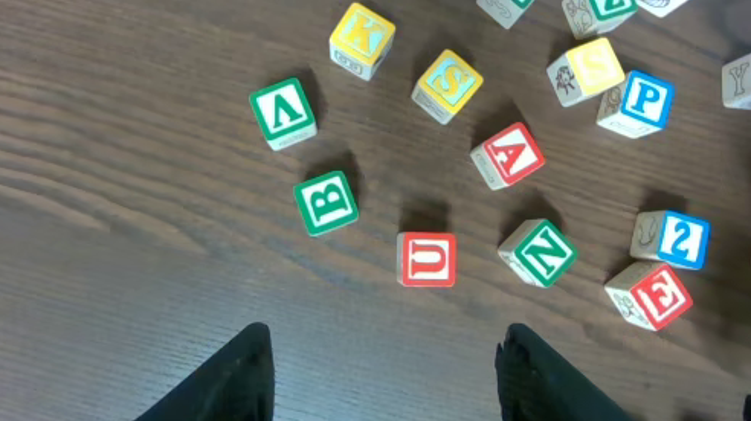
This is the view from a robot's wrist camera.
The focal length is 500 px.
**Could you tell me the width of the cube at (x=364, y=32)? A rough figure will do. Tell me briefly.**
About 33mm, judging by the image.

**How broad is the yellow block at (x=451, y=80)? A rough figure will do. Tell me briefly.**
About 29mm across.

**If you stretched a string from the cube at (x=364, y=32) straight to the yellow block at (x=451, y=80), how long would it be? A rough figure will do. Answer in a sentence.**
I'd say 59mm.

**What's the z-distance of the yellow block at (x=451, y=80) from the camera? A rough figure will do. Answer in a sentence.**
That's 295mm.

**Work out how far the cube at (x=364, y=32) is from the camera's viewpoint. A rough figure will do. Tell me briefly.**
Estimated at 295mm.

